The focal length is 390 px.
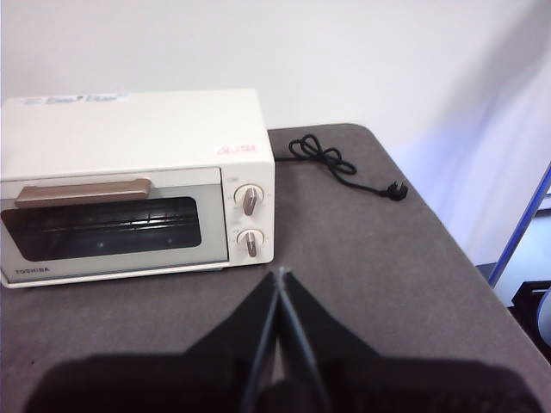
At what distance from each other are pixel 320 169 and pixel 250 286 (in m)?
0.334

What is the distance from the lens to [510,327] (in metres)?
0.528

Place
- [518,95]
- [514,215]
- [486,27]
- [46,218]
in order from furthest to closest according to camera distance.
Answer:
1. [514,215]
2. [518,95]
3. [486,27]
4. [46,218]

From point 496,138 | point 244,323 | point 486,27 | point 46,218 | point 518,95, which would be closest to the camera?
point 244,323

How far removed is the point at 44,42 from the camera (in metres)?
0.717

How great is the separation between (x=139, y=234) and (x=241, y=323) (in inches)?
17.44

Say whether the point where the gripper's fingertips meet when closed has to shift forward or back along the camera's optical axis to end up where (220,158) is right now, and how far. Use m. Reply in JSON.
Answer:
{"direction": "forward", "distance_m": 0.331}

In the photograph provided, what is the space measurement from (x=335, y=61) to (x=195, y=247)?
21.68 inches

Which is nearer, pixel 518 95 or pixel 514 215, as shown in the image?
pixel 518 95

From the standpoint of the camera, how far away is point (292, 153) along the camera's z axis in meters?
0.845

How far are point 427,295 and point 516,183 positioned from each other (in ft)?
2.872

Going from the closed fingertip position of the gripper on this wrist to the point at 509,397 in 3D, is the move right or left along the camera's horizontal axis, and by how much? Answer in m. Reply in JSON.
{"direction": "right", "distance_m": 0.030}

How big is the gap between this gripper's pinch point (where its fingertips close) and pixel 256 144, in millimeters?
376

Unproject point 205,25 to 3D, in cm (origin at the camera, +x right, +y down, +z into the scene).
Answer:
(-14.9, -34.9, 75.5)

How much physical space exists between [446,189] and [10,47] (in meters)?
1.135

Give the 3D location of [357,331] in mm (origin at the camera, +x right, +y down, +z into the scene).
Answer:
(99, 167, 513)

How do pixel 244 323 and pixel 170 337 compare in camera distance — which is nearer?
pixel 244 323

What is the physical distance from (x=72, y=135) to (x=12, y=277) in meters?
0.204

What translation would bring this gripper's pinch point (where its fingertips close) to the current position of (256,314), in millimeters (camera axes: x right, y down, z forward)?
(-7, -2, -26)

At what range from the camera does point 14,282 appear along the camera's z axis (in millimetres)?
511

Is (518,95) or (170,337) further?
(518,95)

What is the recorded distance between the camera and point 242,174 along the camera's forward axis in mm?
459

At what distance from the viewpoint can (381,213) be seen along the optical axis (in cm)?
70.2

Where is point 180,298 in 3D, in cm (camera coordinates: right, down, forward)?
(-14.2, 13.0, 54.3)

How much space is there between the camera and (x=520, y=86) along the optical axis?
3.272ft

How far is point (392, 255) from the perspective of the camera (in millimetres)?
621

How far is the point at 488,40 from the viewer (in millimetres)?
903
